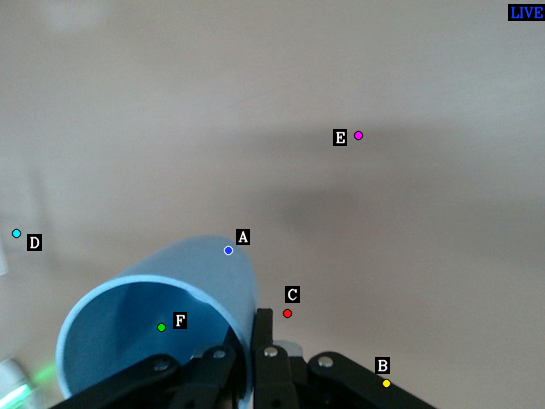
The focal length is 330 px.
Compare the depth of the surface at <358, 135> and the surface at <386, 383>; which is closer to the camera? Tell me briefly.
That would be the surface at <386, 383>.
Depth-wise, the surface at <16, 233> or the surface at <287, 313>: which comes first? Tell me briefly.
That would be the surface at <287, 313>.
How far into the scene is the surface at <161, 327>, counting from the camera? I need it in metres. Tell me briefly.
Maybe 0.184 metres.
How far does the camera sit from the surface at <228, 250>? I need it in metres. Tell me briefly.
It's 0.174 metres away.
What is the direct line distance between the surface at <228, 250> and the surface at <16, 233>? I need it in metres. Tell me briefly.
Around 0.885 metres, point to point.
